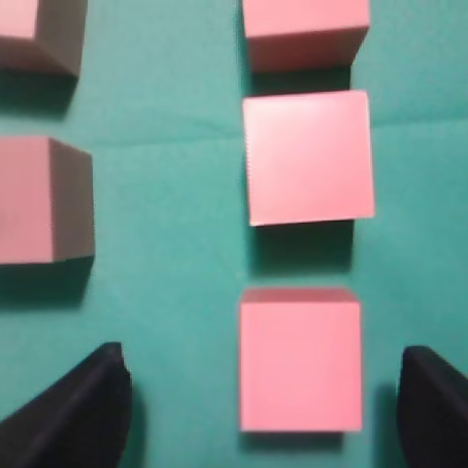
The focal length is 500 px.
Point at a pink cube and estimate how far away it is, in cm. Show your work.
Pixel: (301, 340)
Opposite edges: (240, 360), (361, 360)
Apparent span = 361 − 240 = 121 px
Real span ≈ 2.9 cm
Distance from the camera = focal length × real span / apparent span = 500 × 2.9 / 121 = 12.0 cm
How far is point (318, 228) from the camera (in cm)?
14.9
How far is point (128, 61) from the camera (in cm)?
15.0
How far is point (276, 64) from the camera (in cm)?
14.1
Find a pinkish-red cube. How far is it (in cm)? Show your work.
Pixel: (295, 35)
Opposite edges: (246, 36), (365, 36)
Apparent span = 365 − 246 = 119 px
Real span ≈ 3.0 cm
Distance from the camera = focal length × real span / apparent span = 500 × 3.0 / 119 = 12.6 cm
